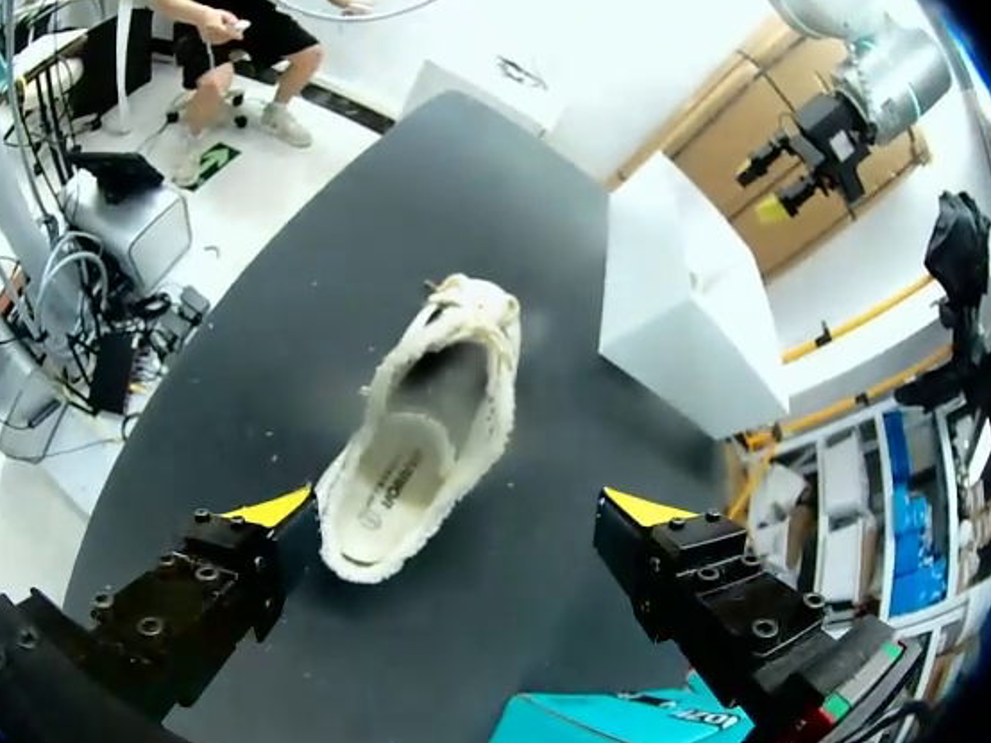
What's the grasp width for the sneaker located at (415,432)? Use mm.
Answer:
Maybe 84 millimeters.
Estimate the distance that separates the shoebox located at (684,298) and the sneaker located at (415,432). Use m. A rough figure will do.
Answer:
I get 0.29 meters.
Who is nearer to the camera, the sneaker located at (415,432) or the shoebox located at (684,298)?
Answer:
The sneaker is in front.
